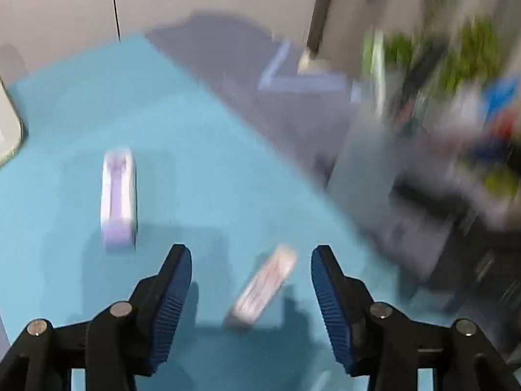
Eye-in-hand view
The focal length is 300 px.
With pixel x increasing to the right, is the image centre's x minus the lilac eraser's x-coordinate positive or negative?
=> Positive.
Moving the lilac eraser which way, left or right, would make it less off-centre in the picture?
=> Right.
